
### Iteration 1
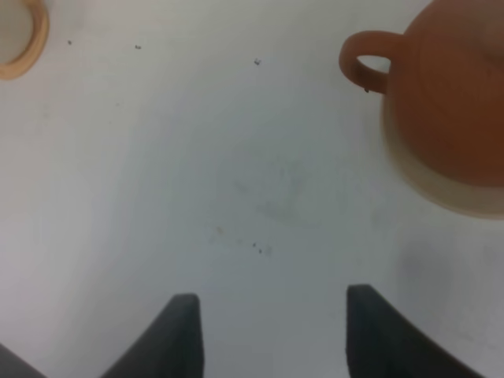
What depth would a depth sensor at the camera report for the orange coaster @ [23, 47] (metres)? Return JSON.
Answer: {"result_m": 0.369}
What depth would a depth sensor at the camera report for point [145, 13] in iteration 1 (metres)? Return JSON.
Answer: {"result_m": 0.344}
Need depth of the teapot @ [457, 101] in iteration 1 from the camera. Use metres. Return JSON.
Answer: {"result_m": 0.181}

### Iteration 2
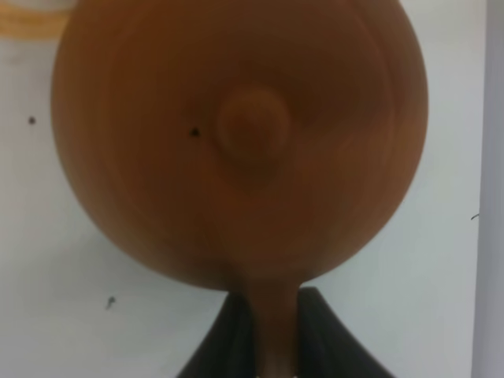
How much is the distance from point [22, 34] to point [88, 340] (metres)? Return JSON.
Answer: {"result_m": 0.096}
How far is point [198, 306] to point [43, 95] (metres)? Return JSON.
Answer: {"result_m": 0.093}
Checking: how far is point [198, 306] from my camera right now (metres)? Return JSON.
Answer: {"result_m": 0.182}
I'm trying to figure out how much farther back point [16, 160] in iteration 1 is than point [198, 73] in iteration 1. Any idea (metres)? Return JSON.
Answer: {"result_m": 0.059}
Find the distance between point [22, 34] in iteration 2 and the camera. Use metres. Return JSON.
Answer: {"result_m": 0.131}
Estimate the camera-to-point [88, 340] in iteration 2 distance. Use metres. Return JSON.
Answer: {"result_m": 0.157}
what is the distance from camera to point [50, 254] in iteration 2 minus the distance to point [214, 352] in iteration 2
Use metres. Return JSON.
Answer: {"result_m": 0.057}
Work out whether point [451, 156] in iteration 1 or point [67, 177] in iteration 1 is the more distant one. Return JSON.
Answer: {"result": "point [67, 177] in iteration 1"}
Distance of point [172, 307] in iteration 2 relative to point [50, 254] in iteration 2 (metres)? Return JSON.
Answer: {"result_m": 0.050}
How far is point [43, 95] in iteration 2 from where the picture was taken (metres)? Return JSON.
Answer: {"result_m": 0.137}
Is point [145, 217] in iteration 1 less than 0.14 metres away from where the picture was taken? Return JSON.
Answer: {"result": false}
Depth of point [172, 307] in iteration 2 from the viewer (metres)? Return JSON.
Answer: {"result_m": 0.175}
